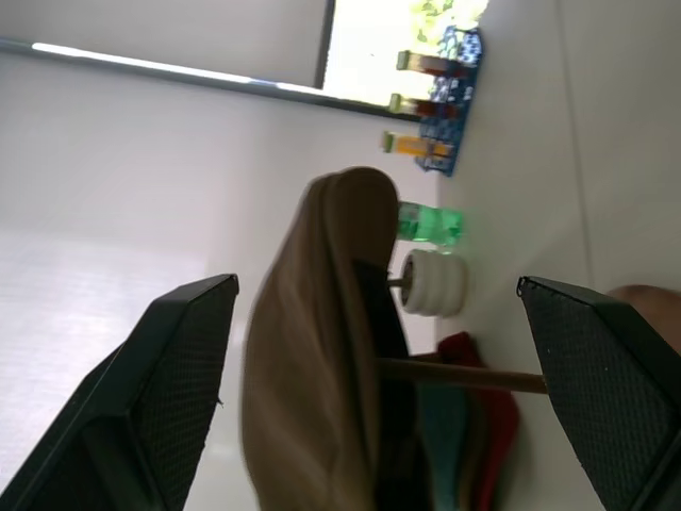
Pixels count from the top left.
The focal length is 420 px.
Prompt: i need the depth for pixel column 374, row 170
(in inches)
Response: 7.9 in.

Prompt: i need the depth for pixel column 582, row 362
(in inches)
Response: 3.1 in.

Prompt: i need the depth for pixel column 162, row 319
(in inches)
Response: 2.8 in.

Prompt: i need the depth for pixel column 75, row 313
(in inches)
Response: 32.4 in.

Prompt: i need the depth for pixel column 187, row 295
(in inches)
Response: 3.1 in.

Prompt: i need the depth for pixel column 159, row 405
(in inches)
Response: 2.5 in.

